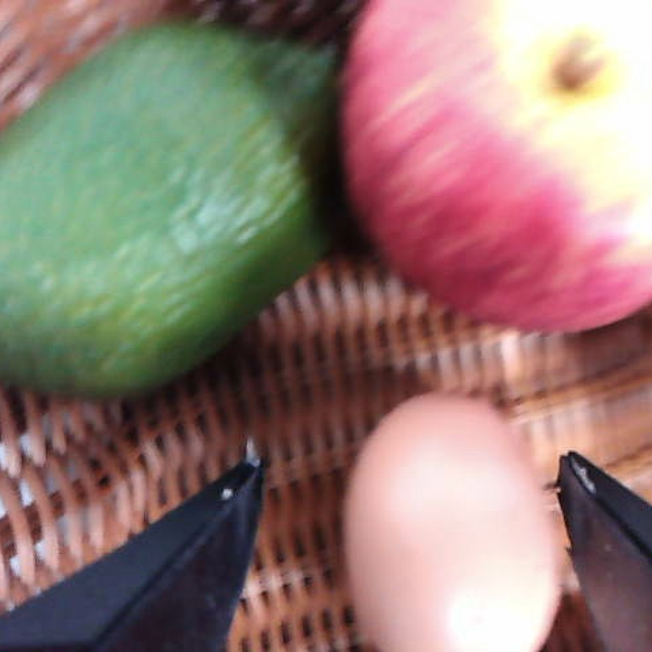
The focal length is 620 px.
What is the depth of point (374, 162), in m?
0.090
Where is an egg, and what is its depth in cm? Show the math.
Position in the image: (453, 553)
Opposite edges: (344, 522), (553, 522)
Size in the image = 553 − 344 = 209 px
True size ≈ 4.1 cm
Distance from the camera = focal length × true size ÷ size in the image = 620 × 4.1 ÷ 209 = 12.2 cm
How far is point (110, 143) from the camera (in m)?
0.092
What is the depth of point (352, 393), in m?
0.149
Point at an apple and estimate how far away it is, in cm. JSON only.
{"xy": [553, 156], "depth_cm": 7.9}
